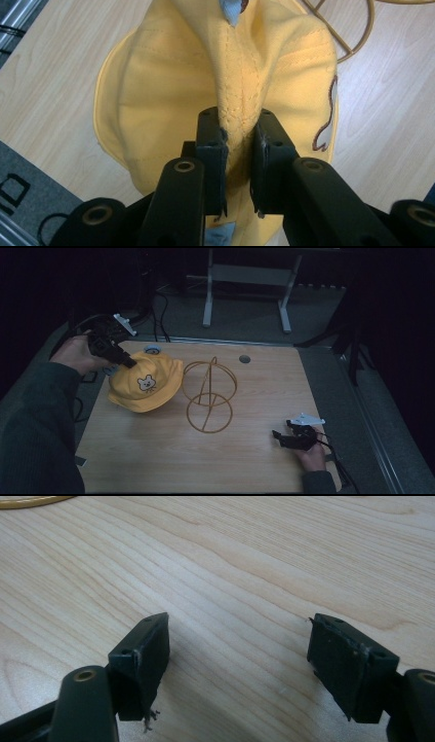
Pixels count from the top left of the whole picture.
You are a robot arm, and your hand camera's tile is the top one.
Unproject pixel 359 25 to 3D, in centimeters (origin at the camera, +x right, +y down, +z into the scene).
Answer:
(20.0, -13.8, 34.8)

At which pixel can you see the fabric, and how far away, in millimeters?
(237, 130), 92 millimeters

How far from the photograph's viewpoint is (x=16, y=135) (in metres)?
0.351

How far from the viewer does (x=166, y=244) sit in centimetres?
5.0

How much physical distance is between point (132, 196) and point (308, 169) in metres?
0.319

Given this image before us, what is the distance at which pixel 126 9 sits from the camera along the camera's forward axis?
35.8cm

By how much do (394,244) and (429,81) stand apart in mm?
399

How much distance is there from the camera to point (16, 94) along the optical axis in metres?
0.355

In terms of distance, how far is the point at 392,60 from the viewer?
34.4cm

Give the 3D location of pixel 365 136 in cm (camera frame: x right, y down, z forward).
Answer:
(20.1, 1.8, 33.9)

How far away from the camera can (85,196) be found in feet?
1.128

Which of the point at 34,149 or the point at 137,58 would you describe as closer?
the point at 137,58

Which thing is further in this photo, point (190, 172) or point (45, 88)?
point (45, 88)

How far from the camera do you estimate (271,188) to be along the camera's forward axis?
0.269 ft

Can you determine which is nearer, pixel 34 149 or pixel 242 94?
pixel 242 94

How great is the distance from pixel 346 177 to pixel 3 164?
49.47 inches

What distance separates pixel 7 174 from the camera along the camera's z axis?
99.2cm

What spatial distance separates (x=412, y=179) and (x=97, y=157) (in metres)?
0.434
